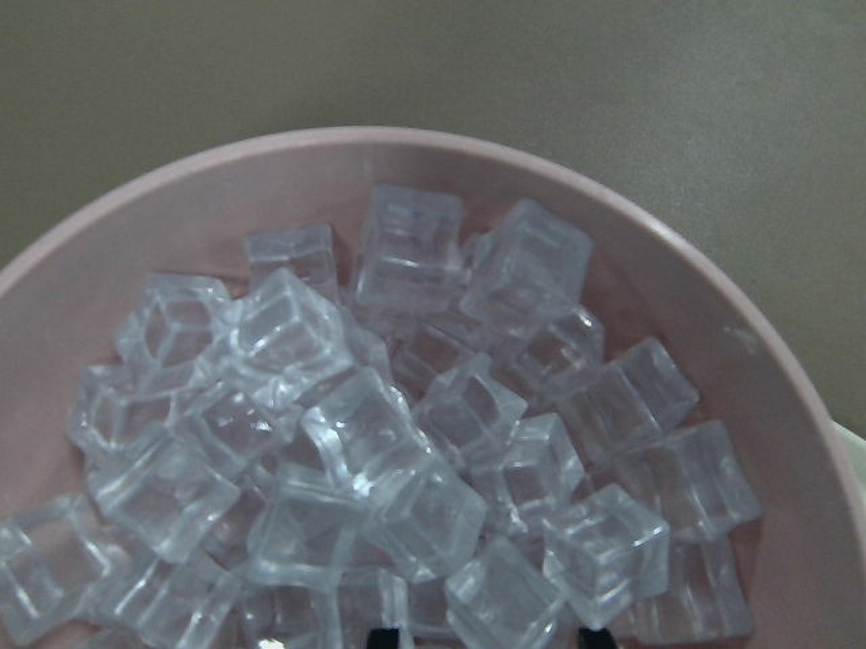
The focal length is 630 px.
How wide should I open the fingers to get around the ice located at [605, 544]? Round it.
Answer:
3 cm or so.
